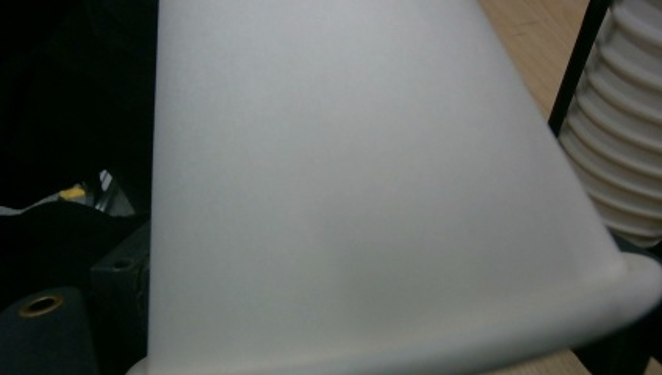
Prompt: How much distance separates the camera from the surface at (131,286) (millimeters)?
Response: Around 65 mm.

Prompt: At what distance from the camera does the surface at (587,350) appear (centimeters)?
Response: Roughly 7.4 cm from the viewpoint.

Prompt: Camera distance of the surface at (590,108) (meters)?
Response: Somewhere near 0.150 m.

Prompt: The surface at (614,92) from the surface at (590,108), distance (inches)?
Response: That's roughly 0.5 in.

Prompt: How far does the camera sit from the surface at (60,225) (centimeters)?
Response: That's 25.8 cm.

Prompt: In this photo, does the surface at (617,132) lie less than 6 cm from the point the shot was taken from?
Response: nope

